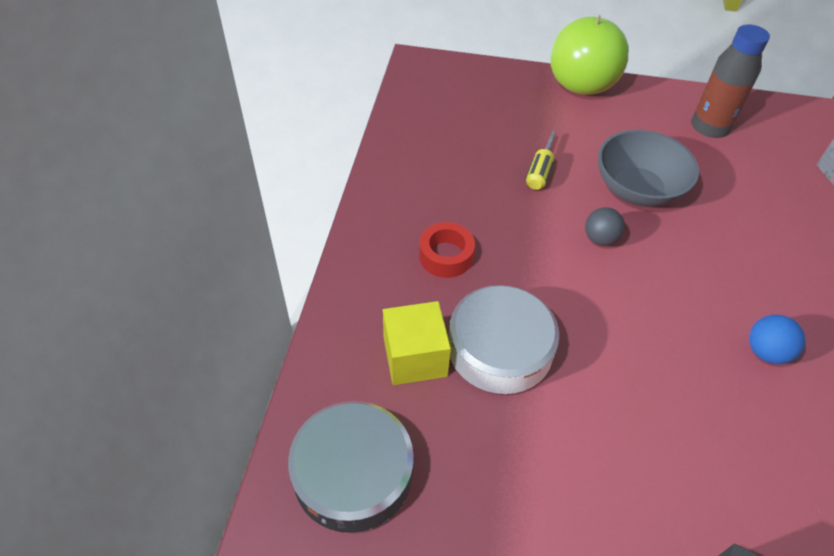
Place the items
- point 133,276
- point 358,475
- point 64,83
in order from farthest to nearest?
1. point 133,276
2. point 64,83
3. point 358,475

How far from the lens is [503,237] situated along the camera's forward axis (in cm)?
62.8

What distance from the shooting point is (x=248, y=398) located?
1.187 m

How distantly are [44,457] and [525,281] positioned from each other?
464 mm

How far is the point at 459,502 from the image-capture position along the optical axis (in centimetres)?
47.8

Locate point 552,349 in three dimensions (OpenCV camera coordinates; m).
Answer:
(0.102, 0.054, 0.516)

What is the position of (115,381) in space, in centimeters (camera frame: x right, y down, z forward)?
(-32.2, 11.1, 72.7)

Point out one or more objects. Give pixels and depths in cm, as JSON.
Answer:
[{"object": "ball", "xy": [777, 339], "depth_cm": 52.4}]

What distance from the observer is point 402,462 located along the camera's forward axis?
0.458 meters

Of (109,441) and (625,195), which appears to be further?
(109,441)

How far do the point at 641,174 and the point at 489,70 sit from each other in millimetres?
220

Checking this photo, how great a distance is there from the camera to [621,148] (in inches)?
26.67

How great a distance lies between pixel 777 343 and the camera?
524 mm

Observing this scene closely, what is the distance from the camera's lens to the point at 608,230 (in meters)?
0.598

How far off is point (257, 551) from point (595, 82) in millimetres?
553

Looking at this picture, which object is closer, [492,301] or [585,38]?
[492,301]

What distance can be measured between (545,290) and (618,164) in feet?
0.579

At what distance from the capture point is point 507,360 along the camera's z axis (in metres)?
0.508
